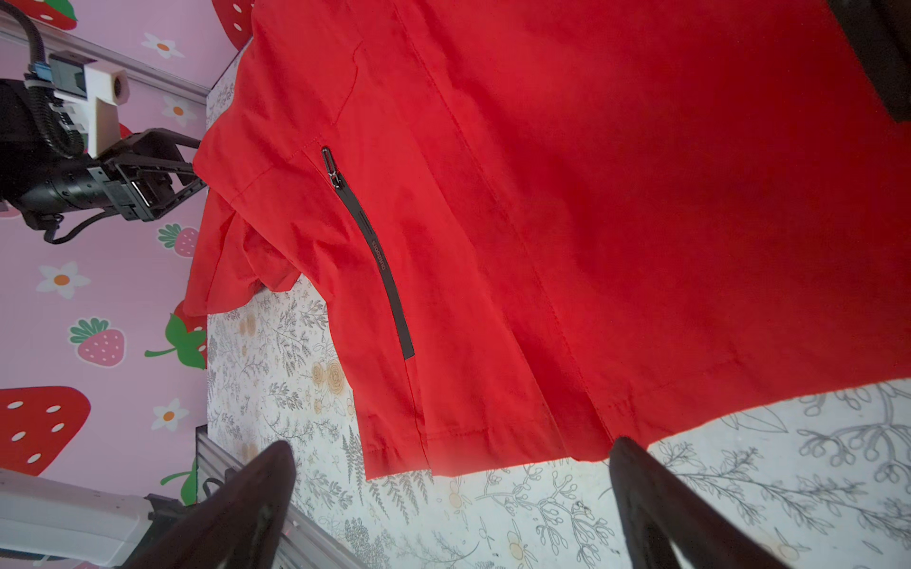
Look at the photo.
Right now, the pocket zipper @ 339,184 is 0.282 metres from the gripper tips.
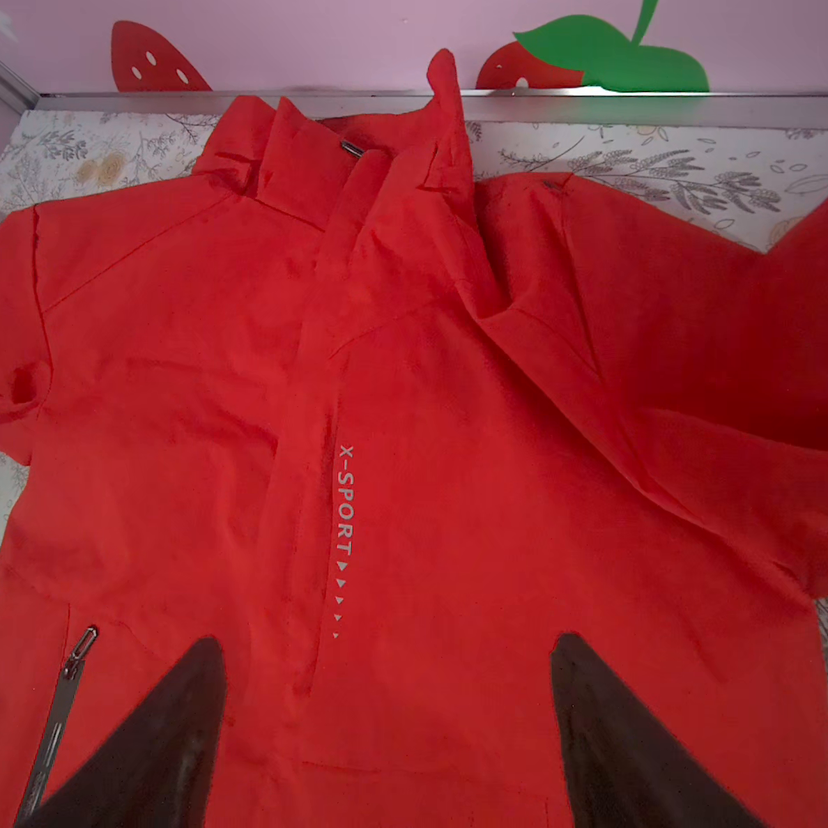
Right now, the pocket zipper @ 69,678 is 0.316 metres from the gripper tips.
